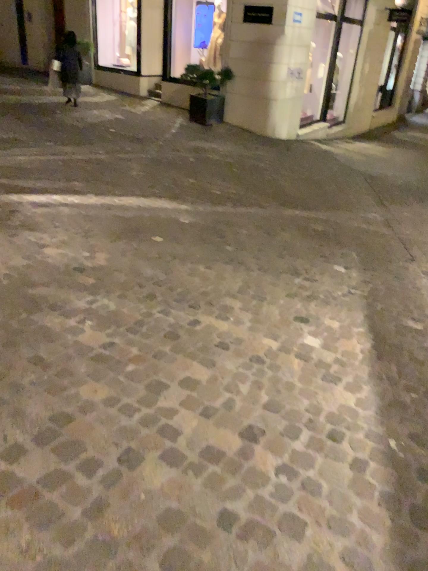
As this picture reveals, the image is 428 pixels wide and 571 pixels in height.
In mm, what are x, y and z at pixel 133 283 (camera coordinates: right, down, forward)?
(-519, 26, 3107)

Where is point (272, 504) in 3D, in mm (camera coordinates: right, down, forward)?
(198, 756, 1599)

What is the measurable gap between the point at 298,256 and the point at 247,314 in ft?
4.43

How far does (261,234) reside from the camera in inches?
178

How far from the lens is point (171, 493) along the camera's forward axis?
1.59 metres

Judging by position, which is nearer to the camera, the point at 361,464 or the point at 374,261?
the point at 361,464

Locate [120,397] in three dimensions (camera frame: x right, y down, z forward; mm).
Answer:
(-396, 502, 2025)

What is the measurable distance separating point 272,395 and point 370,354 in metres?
0.77

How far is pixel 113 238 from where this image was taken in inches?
151

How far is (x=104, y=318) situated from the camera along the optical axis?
2627 mm

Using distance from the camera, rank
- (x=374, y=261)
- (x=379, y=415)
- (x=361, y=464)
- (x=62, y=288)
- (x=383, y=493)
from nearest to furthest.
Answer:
(x=383, y=493) → (x=361, y=464) → (x=379, y=415) → (x=62, y=288) → (x=374, y=261)

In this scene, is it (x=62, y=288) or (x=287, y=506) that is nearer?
(x=287, y=506)

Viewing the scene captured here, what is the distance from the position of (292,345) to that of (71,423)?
128 centimetres

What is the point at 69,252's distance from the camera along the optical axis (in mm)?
3477

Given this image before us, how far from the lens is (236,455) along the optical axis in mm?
1795

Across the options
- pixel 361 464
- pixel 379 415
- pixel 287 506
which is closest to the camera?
pixel 287 506

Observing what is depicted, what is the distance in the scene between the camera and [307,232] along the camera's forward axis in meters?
4.82

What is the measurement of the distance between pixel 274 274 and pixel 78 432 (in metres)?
2.16

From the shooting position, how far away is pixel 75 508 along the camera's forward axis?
1485 millimetres

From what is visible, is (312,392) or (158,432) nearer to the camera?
(158,432)

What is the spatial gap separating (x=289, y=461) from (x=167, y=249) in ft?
7.43

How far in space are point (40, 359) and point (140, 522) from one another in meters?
1.02

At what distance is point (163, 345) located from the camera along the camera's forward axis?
2.45 m
